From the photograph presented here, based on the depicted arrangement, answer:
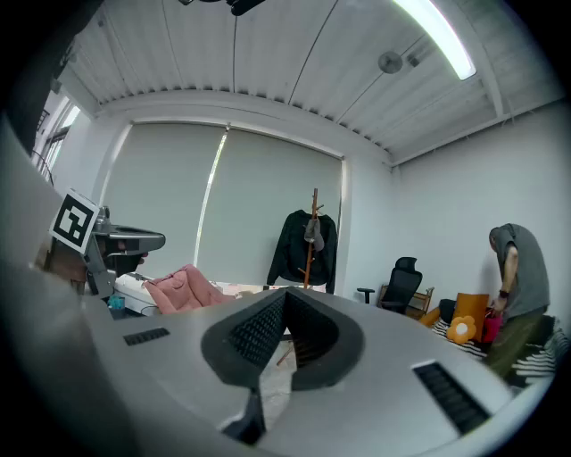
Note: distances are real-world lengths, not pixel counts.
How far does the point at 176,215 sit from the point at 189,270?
81.0 cm

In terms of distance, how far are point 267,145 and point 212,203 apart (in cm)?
116.4

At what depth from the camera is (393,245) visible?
2.06 meters

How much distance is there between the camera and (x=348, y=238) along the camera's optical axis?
181.8 centimetres

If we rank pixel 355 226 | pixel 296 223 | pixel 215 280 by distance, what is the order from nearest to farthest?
1. pixel 296 223
2. pixel 215 280
3. pixel 355 226

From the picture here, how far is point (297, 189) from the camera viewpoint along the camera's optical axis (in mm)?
1939

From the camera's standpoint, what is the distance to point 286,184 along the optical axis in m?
1.90

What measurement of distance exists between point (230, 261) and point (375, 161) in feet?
9.65

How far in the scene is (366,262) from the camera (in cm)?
185.9

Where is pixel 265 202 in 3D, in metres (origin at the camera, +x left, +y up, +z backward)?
(0.273, 0.276, -1.799)

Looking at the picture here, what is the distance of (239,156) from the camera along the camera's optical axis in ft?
5.77

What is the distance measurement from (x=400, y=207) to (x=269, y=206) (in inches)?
92.83

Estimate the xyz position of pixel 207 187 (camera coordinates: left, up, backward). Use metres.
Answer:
(1.032, 0.458, -1.614)

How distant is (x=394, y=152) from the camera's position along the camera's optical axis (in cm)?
208.1

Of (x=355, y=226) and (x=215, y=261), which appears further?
(x=355, y=226)

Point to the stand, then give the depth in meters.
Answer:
(309, 256), 1.274 meters

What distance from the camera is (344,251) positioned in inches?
72.04

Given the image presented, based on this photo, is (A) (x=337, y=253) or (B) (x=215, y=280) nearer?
(B) (x=215, y=280)
